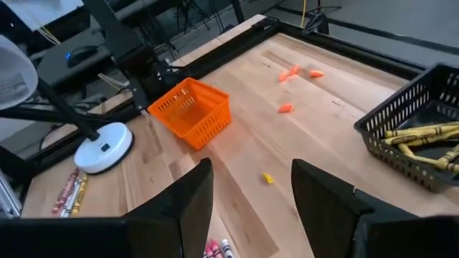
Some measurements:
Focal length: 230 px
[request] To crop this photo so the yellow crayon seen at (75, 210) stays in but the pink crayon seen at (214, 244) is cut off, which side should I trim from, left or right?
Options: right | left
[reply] right
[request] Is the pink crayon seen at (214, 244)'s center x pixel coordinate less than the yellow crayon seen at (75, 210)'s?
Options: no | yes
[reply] no
